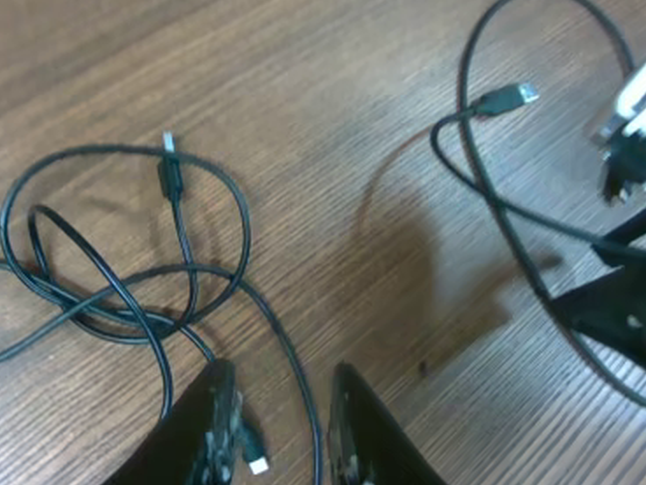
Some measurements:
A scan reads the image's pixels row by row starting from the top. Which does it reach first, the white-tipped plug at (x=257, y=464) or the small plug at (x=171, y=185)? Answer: The small plug.
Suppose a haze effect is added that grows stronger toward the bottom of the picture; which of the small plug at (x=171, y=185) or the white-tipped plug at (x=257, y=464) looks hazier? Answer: The white-tipped plug.
